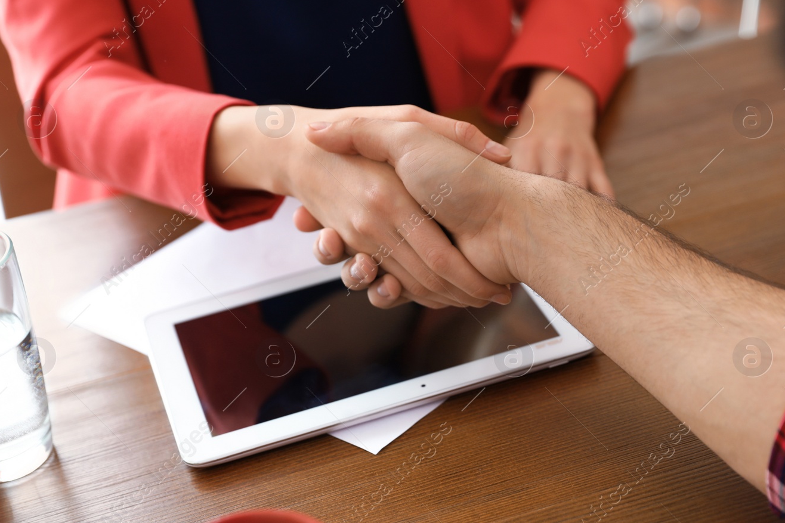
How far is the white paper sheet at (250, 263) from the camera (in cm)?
80.2
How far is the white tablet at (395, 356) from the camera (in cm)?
66.8
